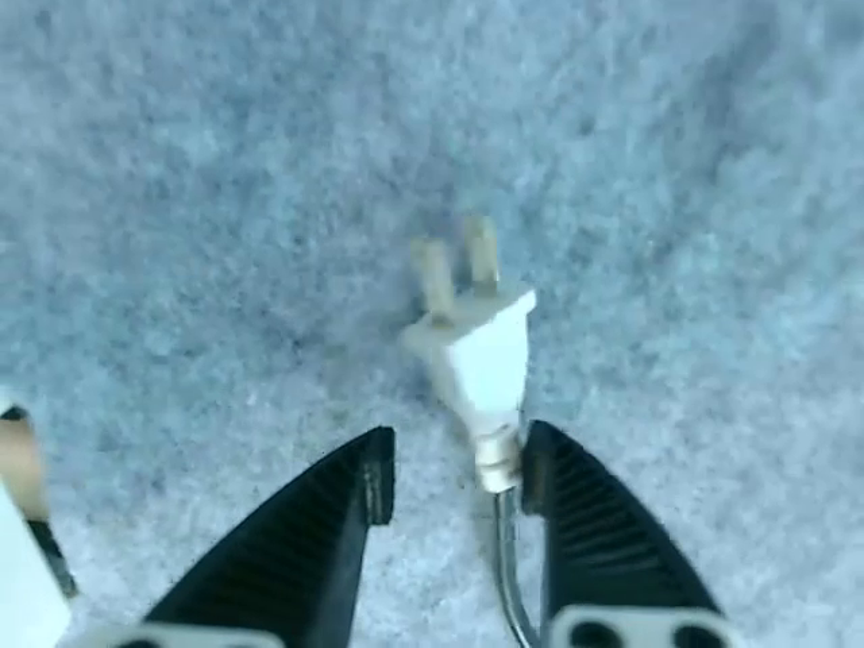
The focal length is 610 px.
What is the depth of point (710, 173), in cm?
10.4
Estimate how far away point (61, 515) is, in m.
0.141
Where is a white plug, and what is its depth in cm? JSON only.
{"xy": [469, 340], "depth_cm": 10.9}
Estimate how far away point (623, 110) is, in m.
0.100
